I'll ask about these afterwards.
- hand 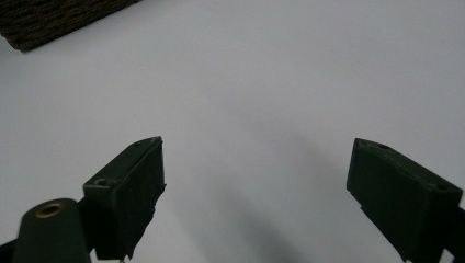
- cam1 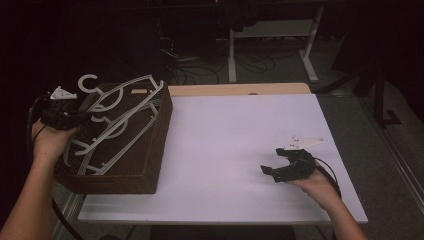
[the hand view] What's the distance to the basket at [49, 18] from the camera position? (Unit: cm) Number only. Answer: 30.2
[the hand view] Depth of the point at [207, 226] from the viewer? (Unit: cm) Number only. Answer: 15.4
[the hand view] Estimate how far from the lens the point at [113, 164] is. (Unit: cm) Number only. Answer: 7.4
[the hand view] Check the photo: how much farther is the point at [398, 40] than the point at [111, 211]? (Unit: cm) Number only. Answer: 17.6
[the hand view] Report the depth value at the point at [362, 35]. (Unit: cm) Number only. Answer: 25.0
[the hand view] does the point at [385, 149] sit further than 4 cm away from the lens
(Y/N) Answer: Y
